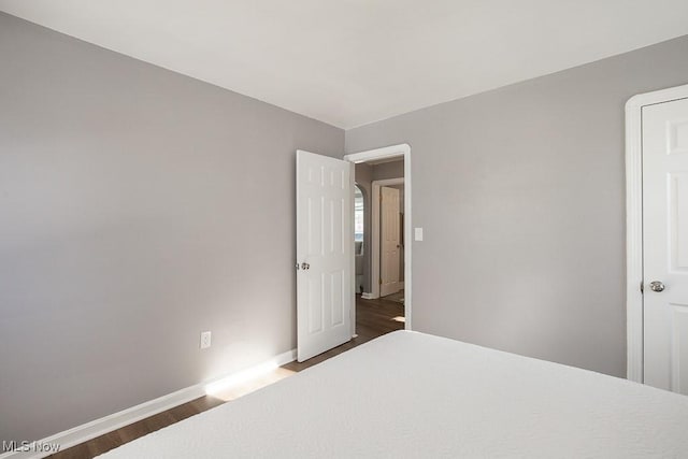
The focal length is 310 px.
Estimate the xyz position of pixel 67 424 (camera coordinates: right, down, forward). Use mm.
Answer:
(-1573, 1105, 1777)

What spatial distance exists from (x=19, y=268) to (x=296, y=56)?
1.97 metres

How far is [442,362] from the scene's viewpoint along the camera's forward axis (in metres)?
1.37

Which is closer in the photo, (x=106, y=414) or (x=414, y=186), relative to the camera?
(x=106, y=414)

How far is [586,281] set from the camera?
7.08ft

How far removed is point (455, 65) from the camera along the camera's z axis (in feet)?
7.12

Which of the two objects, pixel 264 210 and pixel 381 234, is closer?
pixel 264 210

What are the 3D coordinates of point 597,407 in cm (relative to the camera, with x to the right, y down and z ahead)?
(84, 59, 104)

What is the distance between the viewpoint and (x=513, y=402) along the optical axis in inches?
41.9

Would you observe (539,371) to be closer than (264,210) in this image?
Yes

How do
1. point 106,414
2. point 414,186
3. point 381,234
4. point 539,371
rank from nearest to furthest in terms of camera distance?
point 539,371 → point 106,414 → point 414,186 → point 381,234

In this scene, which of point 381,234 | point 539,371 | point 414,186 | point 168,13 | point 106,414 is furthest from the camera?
point 381,234

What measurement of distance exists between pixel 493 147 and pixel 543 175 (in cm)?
44

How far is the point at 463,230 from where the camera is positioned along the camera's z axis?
2.73 m

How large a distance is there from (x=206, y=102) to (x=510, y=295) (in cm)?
279

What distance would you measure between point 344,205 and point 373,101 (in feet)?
3.74

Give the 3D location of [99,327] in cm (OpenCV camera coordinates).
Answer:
(-148, 59, 189)

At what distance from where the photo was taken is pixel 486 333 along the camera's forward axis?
2.59 metres

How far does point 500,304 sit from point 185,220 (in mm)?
2517

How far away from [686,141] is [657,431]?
5.94 feet

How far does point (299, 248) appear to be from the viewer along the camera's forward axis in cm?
296

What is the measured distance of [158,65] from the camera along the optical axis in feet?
6.97

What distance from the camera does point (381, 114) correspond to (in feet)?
10.3
